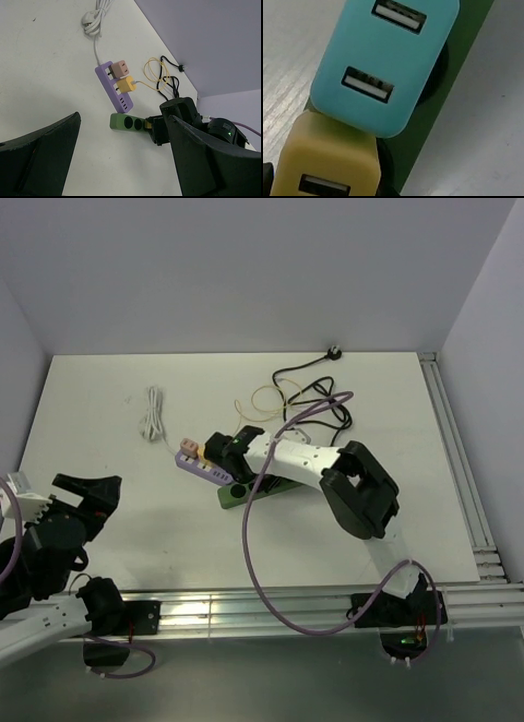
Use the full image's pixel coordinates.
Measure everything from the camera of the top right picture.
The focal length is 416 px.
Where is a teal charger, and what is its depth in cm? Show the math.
Location: (383, 44)
Opposite edges: (336, 26), (431, 69)
Size in the image = √((431 − 336)² + (69 − 26)²) = 104 px
Physical size ≈ 2.3 cm
Distance from the camera = focal length × physical size / size in the image = 416 × 2.3 / 104 = 9.2 cm
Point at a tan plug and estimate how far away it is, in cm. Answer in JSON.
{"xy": [321, 191], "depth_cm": 10.6}
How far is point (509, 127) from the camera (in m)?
0.16
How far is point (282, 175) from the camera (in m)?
0.10
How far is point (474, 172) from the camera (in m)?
0.17
